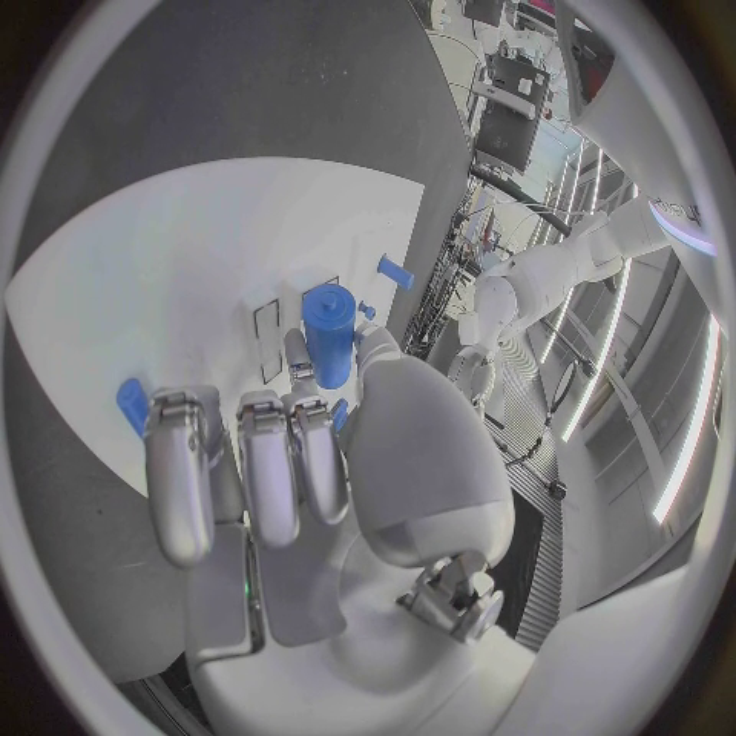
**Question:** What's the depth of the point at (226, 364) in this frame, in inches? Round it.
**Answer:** The point at (226, 364) sits about 5 in away.

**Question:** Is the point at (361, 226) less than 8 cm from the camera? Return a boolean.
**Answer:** false

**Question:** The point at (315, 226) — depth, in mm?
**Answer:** 132 mm.

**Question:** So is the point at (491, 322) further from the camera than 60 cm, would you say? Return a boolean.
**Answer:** false

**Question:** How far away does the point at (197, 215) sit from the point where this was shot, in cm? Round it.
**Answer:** I'd estimate 7 cm.

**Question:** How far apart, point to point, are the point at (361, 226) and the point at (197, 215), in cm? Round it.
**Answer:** Around 14 cm, point to point.

